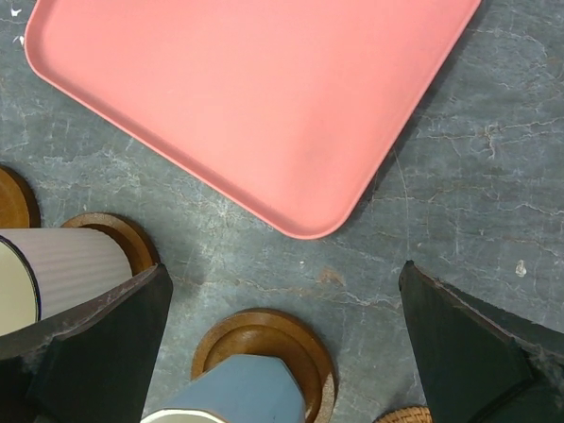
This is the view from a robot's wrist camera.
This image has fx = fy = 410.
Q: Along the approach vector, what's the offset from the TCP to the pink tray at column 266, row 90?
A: Looks like 18.4 cm.
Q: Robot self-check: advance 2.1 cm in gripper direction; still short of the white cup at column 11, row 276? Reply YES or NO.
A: YES
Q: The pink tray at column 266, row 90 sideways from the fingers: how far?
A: 1.5 cm to the left, more or less.
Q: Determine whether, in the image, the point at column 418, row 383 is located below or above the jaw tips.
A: The point at column 418, row 383 appears below the jaw tips in the image.
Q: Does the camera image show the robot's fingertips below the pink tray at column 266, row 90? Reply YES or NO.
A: YES.
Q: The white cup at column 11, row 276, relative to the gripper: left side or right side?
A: Left, I think.
